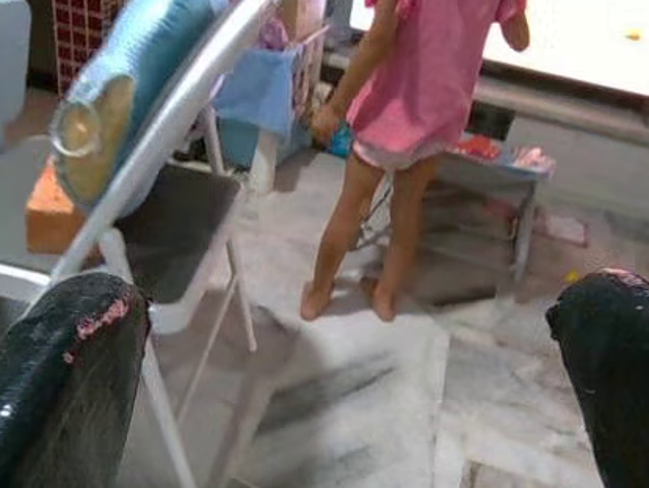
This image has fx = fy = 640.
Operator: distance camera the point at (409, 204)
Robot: 1324 mm
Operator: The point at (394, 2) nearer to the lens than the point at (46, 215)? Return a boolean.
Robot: false
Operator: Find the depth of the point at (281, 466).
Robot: 1059 mm
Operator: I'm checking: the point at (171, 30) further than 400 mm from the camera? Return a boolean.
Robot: true
